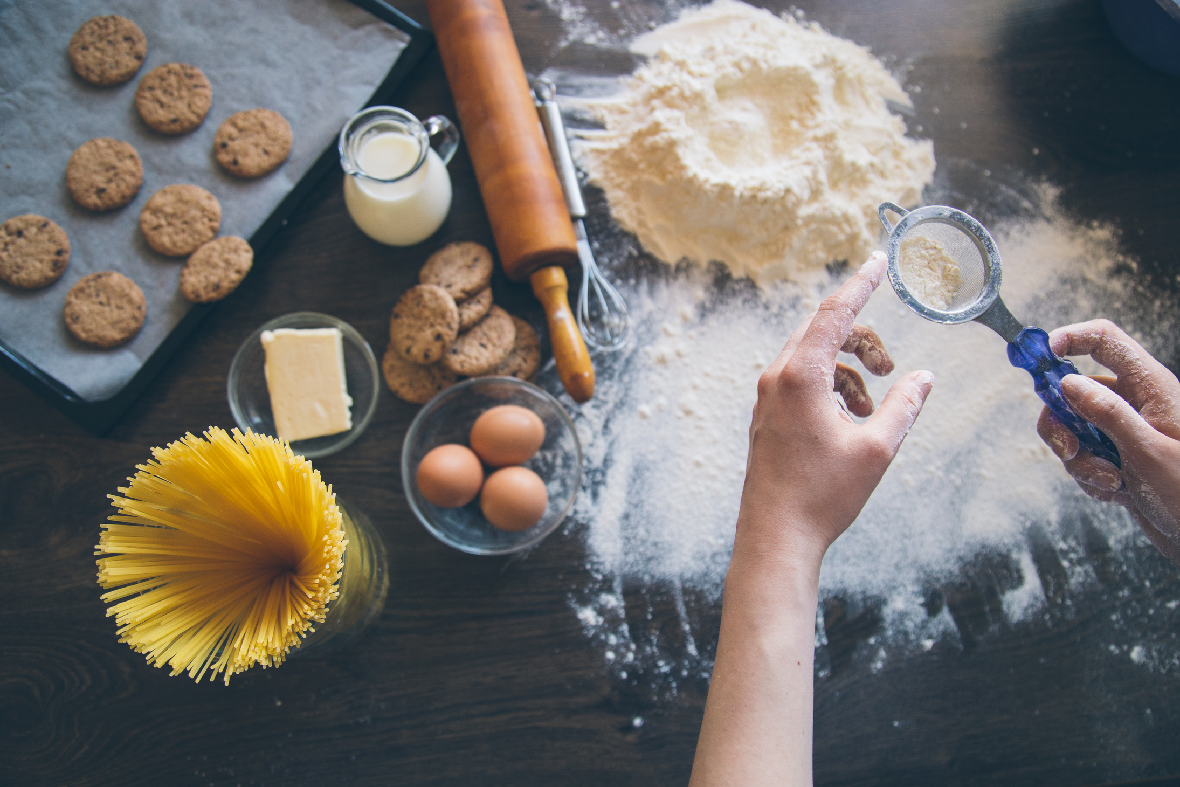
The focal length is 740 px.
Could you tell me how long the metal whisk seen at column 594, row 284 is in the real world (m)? 0.205 meters.
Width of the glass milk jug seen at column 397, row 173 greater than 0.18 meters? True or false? False.
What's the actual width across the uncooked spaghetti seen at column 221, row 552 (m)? 0.129 meters.
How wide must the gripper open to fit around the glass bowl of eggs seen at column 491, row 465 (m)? 0.122 meters.
